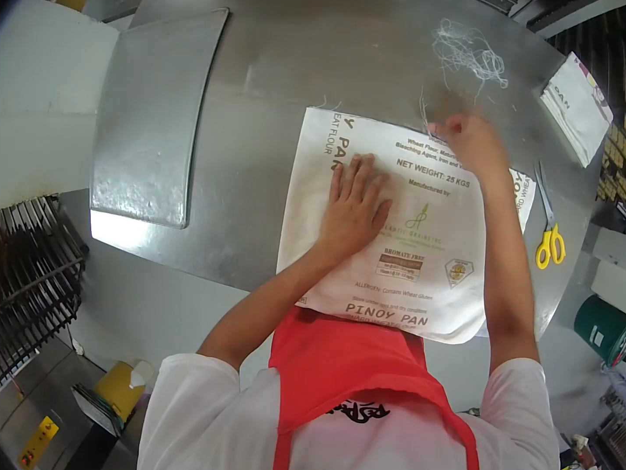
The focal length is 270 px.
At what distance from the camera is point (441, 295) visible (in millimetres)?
466

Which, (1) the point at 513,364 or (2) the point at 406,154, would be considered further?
(2) the point at 406,154

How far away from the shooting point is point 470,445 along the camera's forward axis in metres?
0.16

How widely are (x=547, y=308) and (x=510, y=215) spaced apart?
44.7cm

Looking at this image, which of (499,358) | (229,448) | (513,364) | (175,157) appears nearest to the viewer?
(229,448)

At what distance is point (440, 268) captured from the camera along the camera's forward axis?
17.88 inches

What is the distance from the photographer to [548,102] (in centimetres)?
33.6

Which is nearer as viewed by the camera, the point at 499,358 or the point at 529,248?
the point at 499,358

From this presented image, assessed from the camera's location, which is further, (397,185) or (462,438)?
(397,185)

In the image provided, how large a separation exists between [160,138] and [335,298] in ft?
1.53

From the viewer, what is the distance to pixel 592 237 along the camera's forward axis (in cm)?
112.1

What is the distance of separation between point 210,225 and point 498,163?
478mm

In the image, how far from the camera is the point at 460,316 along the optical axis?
1.554ft

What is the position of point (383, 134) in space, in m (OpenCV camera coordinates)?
(0.111, -0.166, 0.408)

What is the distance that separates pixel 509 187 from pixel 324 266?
298 millimetres

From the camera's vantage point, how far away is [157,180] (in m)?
0.48

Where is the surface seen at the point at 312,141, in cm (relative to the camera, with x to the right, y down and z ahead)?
(-0.4, -15.2, 42.0)

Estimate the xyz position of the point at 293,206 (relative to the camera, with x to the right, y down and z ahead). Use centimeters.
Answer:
(-3.3, -4.8, 44.9)

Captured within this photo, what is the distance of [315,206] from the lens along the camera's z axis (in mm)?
450

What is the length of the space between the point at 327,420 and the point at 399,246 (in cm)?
32.2

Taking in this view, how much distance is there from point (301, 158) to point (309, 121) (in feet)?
0.21

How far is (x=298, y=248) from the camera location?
0.47 meters

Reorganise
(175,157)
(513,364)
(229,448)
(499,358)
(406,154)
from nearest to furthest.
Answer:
(229,448) → (513,364) → (499,358) → (406,154) → (175,157)
